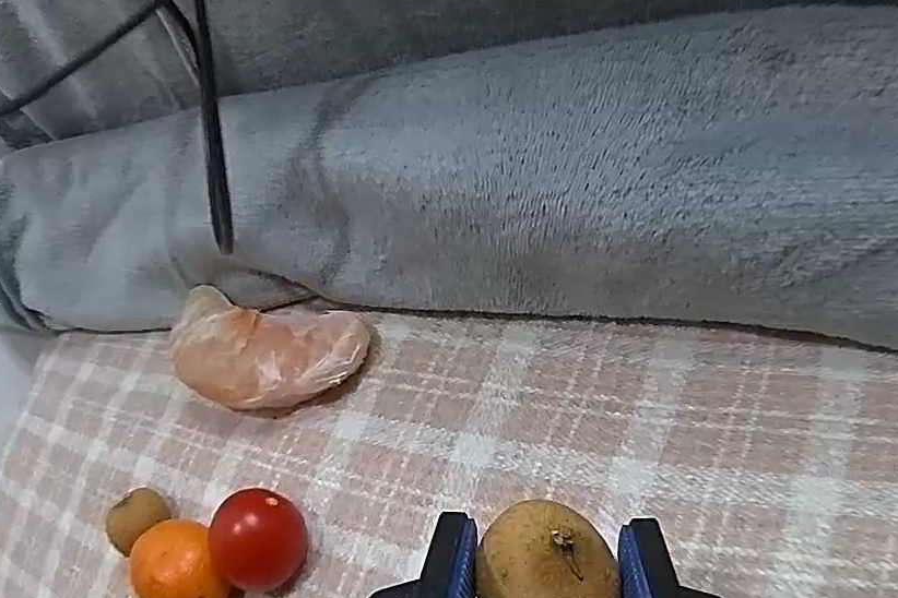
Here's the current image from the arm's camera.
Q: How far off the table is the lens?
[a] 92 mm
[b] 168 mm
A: b
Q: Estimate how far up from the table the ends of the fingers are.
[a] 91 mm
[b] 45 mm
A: b
